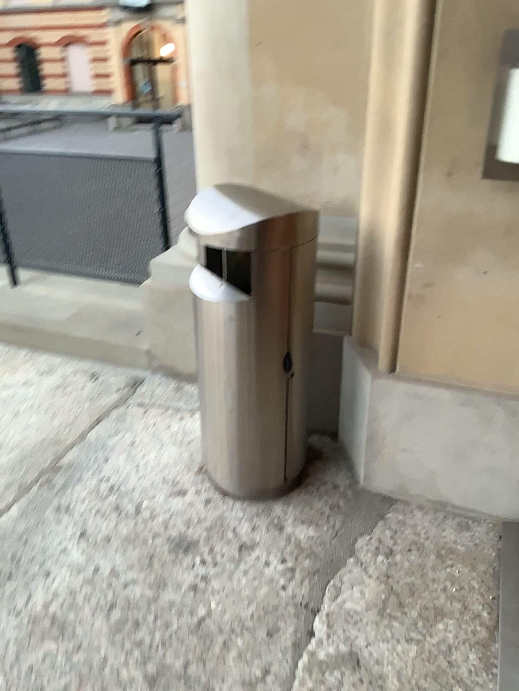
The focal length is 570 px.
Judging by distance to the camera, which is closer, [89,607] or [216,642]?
[216,642]

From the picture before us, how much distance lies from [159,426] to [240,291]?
0.94m

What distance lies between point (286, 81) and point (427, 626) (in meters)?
1.75

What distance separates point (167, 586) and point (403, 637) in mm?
692

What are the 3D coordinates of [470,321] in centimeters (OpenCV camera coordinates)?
(63, -5, 170)

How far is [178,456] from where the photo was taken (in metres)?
2.26

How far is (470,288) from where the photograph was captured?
1655 millimetres

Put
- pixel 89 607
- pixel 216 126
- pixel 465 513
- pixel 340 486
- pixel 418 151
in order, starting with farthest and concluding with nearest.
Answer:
pixel 216 126, pixel 340 486, pixel 465 513, pixel 89 607, pixel 418 151

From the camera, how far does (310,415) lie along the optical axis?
230 cm

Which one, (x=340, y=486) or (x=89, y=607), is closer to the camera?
(x=89, y=607)

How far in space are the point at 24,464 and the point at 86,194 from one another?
1.52 m

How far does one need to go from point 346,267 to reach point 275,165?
1.50 feet

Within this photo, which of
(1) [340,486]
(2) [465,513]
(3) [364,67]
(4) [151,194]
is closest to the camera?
(3) [364,67]

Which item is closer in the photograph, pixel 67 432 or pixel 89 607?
pixel 89 607

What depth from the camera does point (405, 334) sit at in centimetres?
180

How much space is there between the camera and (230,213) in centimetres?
163

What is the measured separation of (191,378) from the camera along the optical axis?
275 cm

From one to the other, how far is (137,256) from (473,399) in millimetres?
1977

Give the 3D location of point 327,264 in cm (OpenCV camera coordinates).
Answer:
(25, -27, 212)

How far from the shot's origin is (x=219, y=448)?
6.54 feet

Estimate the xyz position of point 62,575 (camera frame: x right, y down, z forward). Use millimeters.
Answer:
(-605, 731, 1767)

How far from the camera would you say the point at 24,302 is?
128 inches

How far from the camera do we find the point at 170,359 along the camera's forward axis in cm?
276
